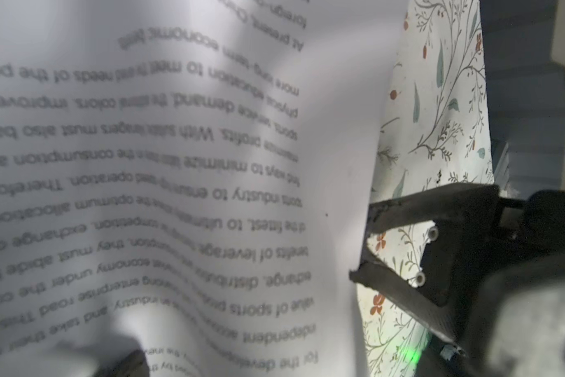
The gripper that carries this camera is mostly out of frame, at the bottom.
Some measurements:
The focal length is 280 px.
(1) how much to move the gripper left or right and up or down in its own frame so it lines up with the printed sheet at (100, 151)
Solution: 47 millimeters left, 67 millimeters up
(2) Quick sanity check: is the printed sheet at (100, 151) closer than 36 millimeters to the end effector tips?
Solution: no
